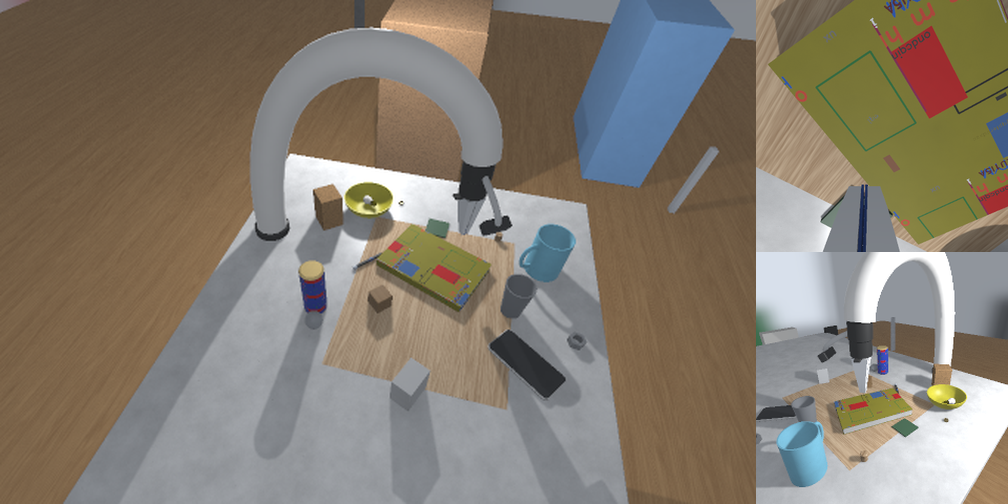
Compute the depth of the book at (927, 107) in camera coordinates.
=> 208 millimeters.
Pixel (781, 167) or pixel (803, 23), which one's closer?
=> Pixel (803, 23).
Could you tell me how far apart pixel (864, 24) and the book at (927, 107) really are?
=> 80 millimeters.
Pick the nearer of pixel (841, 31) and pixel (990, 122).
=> Pixel (841, 31).
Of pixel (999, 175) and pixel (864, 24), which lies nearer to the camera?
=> Pixel (864, 24).
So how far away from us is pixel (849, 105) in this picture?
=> 204 millimeters.
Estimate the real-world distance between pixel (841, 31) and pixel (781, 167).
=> 152 millimeters.
